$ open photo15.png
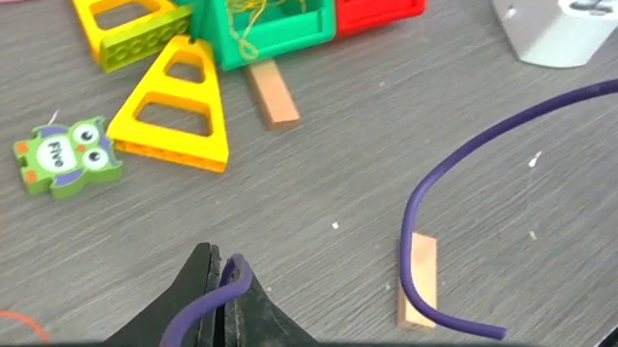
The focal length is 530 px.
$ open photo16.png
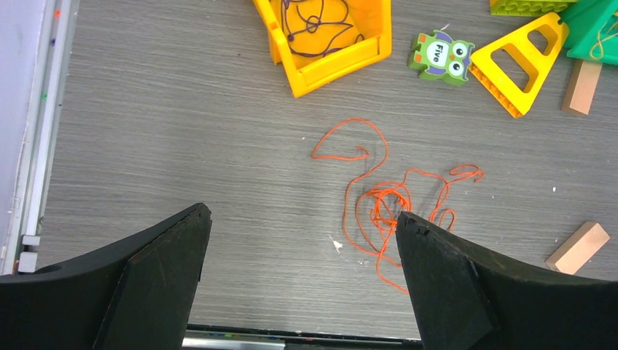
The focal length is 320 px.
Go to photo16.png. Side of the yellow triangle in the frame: right.
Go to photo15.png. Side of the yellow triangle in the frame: left.
